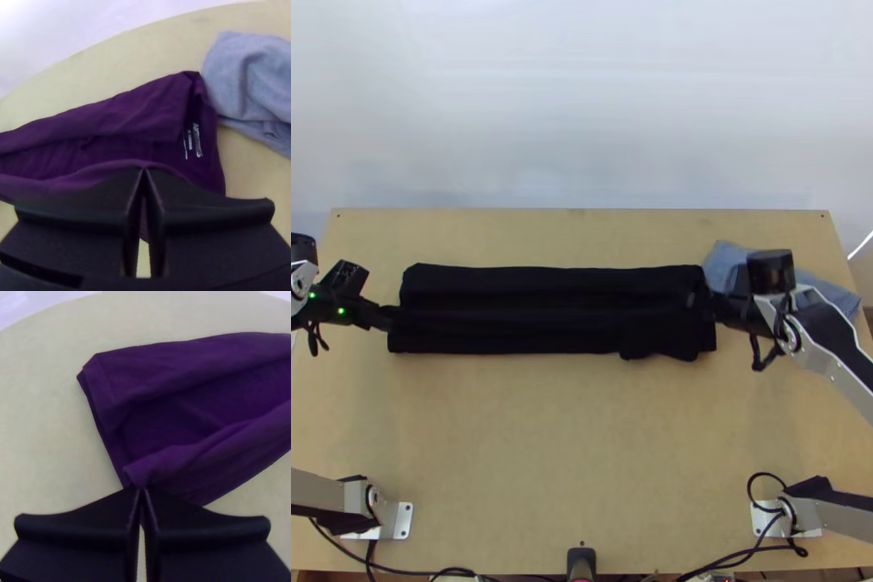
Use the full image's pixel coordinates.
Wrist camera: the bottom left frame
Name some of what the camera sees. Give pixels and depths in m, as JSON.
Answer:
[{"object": "shirt", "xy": [240, 372], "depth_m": 0.229}]

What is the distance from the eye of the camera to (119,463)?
7.62 inches

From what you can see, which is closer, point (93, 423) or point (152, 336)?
point (93, 423)

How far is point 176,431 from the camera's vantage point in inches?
7.90

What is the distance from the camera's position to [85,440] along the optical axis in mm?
201

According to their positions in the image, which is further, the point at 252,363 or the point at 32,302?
the point at 32,302

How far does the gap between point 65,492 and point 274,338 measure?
1.378 feet

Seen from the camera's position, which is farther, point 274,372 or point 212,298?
point 212,298

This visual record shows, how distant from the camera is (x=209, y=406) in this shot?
0.21m

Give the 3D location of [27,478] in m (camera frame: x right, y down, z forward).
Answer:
(-0.138, 0.048, 0.182)

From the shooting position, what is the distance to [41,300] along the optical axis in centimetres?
28.6

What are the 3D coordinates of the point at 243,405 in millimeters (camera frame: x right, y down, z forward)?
(131, -42, 222)

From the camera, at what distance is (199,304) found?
285 millimetres

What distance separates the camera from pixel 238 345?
234 millimetres

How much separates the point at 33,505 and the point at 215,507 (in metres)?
0.21

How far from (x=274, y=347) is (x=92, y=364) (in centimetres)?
30.8

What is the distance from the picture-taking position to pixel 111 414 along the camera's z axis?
18.2 centimetres

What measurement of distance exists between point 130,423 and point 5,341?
27.3 cm
